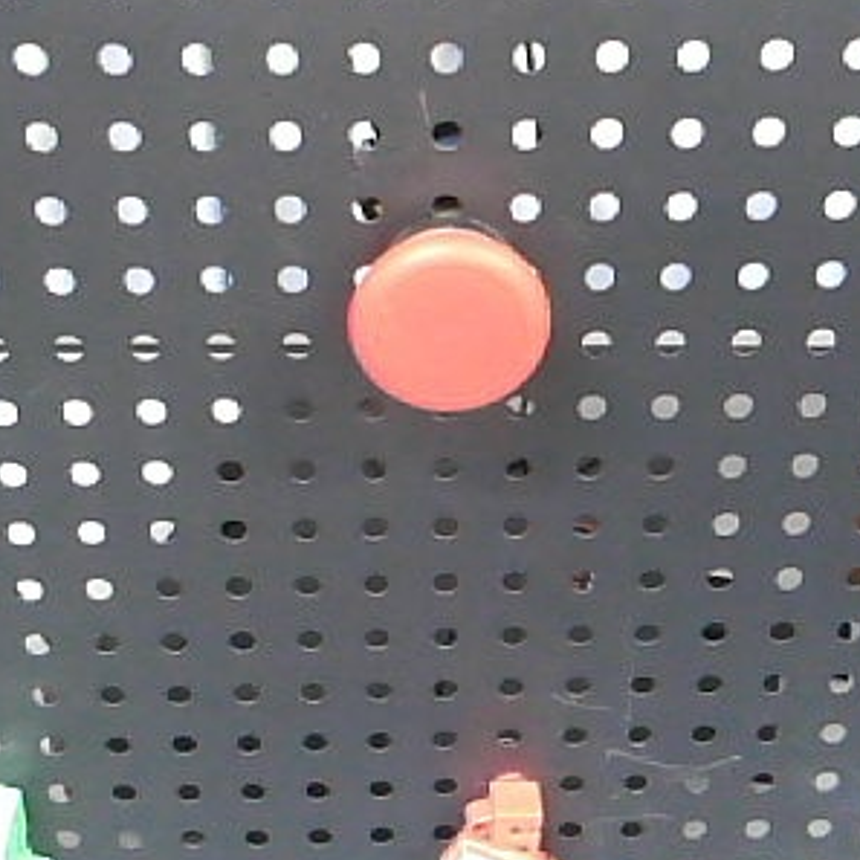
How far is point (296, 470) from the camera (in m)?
0.31
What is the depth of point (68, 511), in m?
0.32
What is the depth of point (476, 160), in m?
0.28
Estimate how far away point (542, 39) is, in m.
0.27
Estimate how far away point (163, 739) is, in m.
0.35
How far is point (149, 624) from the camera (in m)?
0.33
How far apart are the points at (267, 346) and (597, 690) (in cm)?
12.1
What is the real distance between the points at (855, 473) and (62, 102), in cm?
18.7
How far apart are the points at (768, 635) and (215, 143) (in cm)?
17.5
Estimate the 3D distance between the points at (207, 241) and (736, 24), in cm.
11.3
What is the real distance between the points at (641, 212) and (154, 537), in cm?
13.1
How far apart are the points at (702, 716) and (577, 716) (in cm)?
3.1
